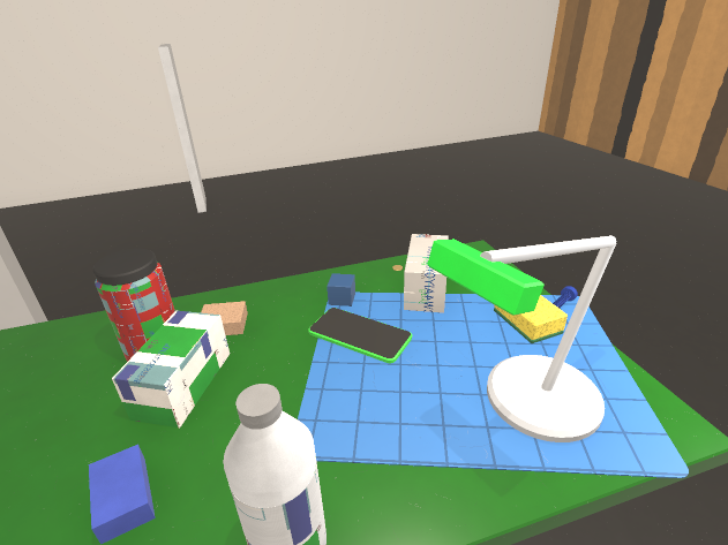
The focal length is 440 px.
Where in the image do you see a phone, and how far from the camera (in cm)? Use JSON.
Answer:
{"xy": [361, 334], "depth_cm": 63.8}

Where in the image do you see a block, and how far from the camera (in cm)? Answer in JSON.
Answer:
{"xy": [119, 493], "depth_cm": 42.2}

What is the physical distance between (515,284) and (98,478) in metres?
0.43

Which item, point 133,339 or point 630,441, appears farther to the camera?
point 133,339

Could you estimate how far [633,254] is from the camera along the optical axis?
2.36m

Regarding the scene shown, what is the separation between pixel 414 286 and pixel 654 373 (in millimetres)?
1399

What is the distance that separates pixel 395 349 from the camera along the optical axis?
1.994 ft

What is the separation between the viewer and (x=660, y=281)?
6.979 feet

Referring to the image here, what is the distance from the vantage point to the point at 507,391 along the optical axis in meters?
0.52

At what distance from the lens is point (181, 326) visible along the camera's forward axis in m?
0.57

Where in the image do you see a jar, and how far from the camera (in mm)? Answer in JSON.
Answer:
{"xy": [133, 296], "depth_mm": 545}

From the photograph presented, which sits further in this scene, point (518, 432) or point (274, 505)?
point (518, 432)

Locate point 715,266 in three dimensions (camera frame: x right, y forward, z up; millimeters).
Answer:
(1760, 2227, 28)

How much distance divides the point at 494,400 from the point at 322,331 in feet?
0.84

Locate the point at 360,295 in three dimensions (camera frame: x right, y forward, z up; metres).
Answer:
(-0.006, 0.739, -0.039)

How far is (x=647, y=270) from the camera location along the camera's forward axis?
2220mm

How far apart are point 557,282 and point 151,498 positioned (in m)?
2.06

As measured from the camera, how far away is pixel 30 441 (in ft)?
1.66

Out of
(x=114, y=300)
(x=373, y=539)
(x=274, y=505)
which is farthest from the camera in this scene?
(x=114, y=300)

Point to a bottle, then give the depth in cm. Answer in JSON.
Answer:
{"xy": [274, 475], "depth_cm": 31.0}

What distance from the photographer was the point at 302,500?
33.2cm
